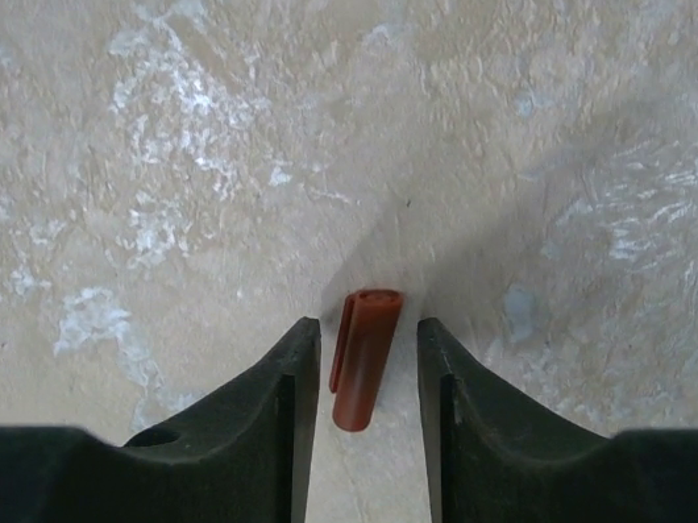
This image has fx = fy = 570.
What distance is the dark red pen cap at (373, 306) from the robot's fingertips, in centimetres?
Something like 0.8 centimetres.
